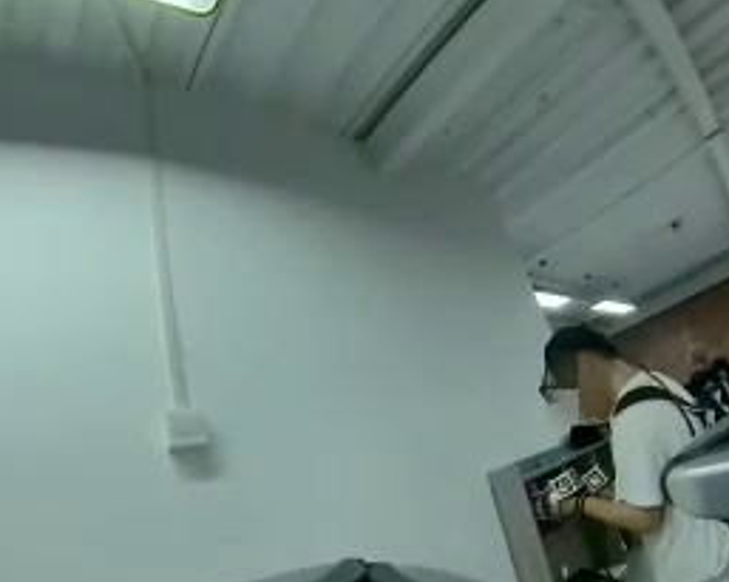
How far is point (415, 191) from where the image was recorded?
200.5cm

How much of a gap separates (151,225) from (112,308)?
0.278 meters

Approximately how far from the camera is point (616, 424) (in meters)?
1.091

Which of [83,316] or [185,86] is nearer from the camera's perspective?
[83,316]

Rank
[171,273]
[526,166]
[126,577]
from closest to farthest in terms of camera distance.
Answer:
[126,577] < [171,273] < [526,166]

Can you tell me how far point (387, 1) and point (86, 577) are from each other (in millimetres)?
1810

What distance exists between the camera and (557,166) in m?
2.453

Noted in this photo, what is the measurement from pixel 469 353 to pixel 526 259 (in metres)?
2.091

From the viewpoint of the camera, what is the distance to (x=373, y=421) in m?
1.200

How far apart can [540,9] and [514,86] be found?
536 mm

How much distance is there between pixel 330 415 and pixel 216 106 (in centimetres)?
117.1

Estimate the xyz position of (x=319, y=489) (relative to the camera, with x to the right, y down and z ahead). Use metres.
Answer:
(-0.114, 0.497, 0.990)

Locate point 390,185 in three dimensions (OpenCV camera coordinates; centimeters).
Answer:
(11.3, -46.8, 189.7)

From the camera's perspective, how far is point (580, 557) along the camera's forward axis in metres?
1.442

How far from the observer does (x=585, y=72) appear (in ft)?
6.073

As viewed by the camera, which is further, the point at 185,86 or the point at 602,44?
the point at 602,44

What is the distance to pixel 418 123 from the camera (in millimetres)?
1711

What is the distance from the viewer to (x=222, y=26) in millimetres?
1283

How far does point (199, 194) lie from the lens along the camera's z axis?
1.237 m

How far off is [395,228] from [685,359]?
500.7 centimetres

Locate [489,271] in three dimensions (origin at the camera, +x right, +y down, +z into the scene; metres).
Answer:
(0.612, -0.105, 2.074)

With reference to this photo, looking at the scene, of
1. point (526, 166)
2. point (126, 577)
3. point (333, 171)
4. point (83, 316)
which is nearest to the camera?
point (126, 577)

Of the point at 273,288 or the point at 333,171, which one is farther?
the point at 333,171
